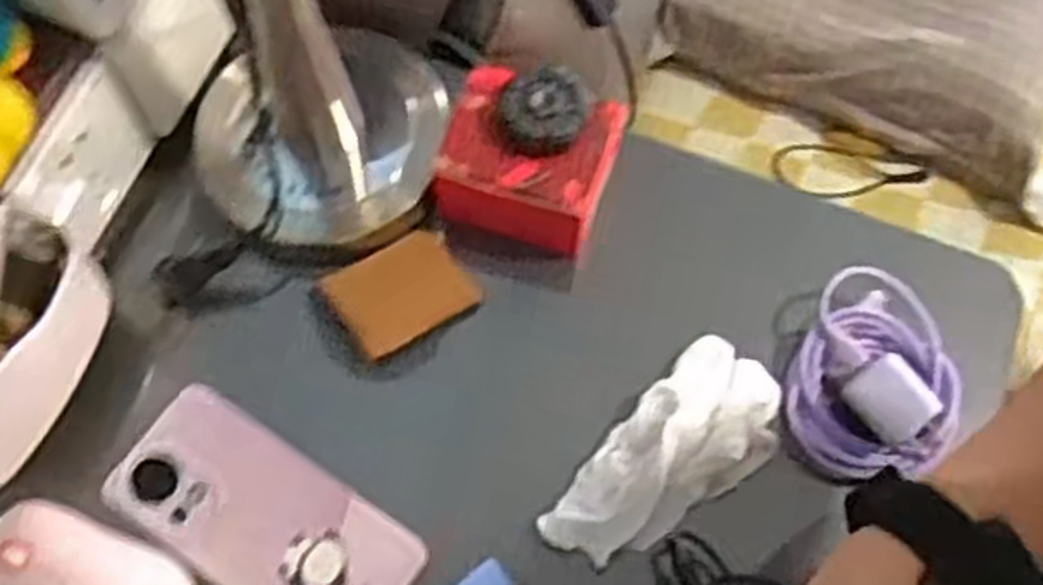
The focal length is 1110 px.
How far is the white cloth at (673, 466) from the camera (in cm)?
58.4
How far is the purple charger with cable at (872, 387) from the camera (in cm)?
60.6
